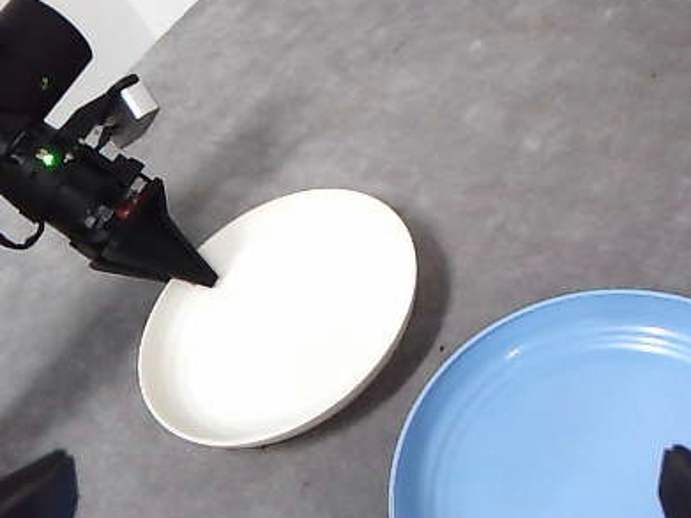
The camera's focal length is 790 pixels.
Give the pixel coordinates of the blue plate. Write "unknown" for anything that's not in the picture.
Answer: [619, 487]
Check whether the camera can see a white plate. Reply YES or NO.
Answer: YES
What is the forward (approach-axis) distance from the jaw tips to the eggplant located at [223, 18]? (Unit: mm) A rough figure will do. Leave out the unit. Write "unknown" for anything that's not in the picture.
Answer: unknown
